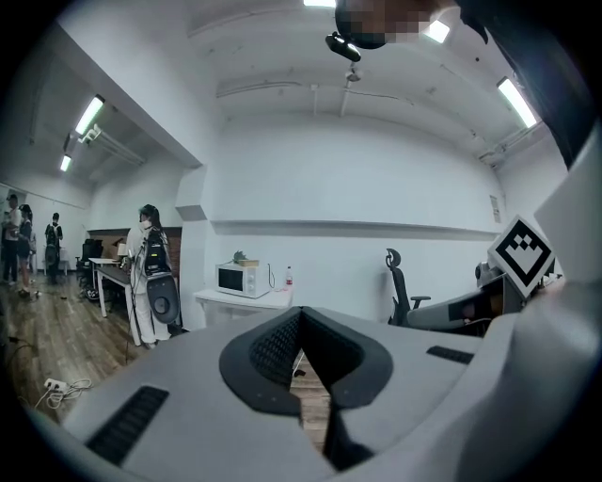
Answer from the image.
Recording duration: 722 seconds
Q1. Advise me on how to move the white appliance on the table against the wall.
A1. Unplug it, then lift with both hands.

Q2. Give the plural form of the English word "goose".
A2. The plural of "goose" is "geese".

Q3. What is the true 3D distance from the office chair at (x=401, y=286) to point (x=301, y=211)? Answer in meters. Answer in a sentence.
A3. Measured point to point, the office chair at (x=401, y=286) and point (x=301, y=211) are 1.17m apart.

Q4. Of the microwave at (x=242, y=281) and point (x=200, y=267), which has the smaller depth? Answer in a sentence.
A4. Out of the microwave at (x=242, y=281) and point (x=200, y=267), closest to the camera is the microwave at (x=242, y=281).

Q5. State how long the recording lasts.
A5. The recording lasts 722 seconds.

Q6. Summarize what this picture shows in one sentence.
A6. A wide-angle view from a robot or gripper camera shows a white-walled indoor workspace with people, furniture and kitchen equipment.

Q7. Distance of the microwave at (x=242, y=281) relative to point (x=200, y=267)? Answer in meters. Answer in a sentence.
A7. The real-world distance between point (x=200, y=267) and the microwave at (x=242, y=281) is approximately 0.78m.

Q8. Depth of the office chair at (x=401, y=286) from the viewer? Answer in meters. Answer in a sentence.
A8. From where the picture was taken, the office chair at (x=401, y=286) is about 1.01m away.

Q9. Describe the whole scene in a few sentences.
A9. The fisheye view shows a bright room with white walls, ceiling lights and a wood-look floor. Several people stand on the left, one of them by a desk wearing a dark pack, while a white table by the wall holds a microwave and a bottle. A black office chair and a black-and-white square marker are on the right, and a grey device with black parts fills the foreground.

